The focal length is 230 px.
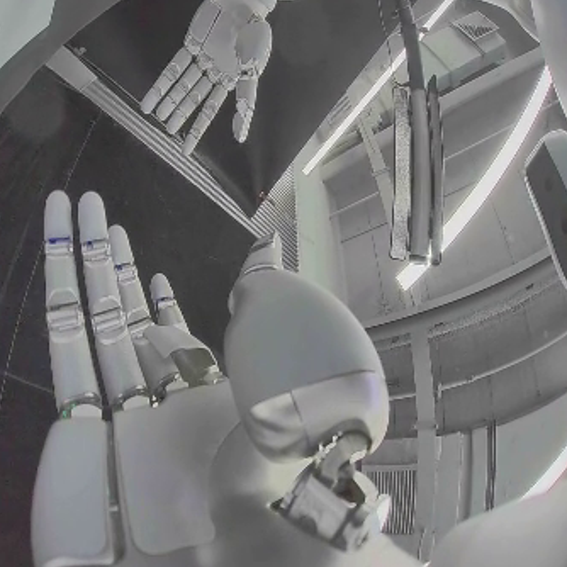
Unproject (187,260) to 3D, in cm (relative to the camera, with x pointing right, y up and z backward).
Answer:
(-36.4, 6.7, -82.1)

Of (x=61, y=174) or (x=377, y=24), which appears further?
(x=377, y=24)

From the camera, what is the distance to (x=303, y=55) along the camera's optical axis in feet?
2.94

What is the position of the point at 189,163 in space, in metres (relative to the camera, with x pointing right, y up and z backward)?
(-0.453, 0.473, -0.994)

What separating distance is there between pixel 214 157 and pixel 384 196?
6.862ft

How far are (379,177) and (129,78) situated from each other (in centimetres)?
259.1

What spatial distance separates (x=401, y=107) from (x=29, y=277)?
1056mm

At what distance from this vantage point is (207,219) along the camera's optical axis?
91.8 cm

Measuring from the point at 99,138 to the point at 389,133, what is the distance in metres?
3.45

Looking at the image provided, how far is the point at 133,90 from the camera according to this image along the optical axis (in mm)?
672

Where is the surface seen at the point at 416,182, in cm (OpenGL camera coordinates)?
(31.2, 17.0, -46.8)

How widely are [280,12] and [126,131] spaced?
789 mm

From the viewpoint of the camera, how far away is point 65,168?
444 millimetres

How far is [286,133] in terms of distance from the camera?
3.730 feet

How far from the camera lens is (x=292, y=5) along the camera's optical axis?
0.72 metres

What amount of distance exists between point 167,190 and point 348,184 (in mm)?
2976

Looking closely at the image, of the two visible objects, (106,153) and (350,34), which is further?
(350,34)

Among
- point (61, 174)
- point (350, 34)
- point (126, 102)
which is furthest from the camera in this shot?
point (350, 34)

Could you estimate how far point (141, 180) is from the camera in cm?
67.1

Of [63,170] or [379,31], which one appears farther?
[379,31]

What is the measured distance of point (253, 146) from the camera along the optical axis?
1104 mm

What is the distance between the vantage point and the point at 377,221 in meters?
2.93

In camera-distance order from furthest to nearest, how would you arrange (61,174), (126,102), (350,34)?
1. (350,34)
2. (126,102)
3. (61,174)
